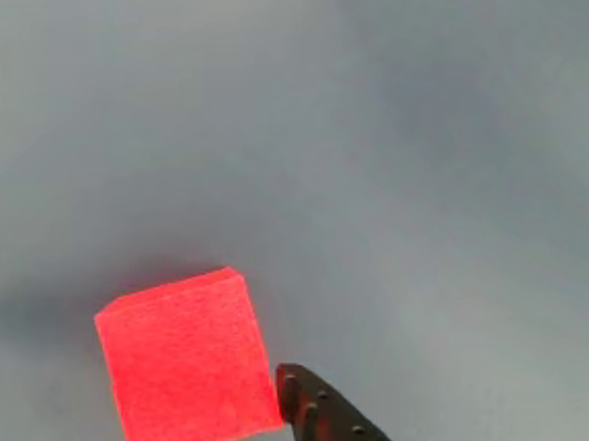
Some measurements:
Question: Depth ordering question: the red cube at pixel 187,362 in front of pixel 503,378 relative to the camera? Yes or no?
Answer: Yes

Question: Give the 3D distance separating pixel 503,378 and the red cube at pixel 187,362.
Answer: 4.4in

Question: What's the distance from my viewpoint to pixel 87,331?
Answer: The depth is 5.8in.

Question: Is pixel 79,401 nearer to the camera than pixel 280,132, or the other way round?
Answer: Pixel 79,401 is closer to the camera.

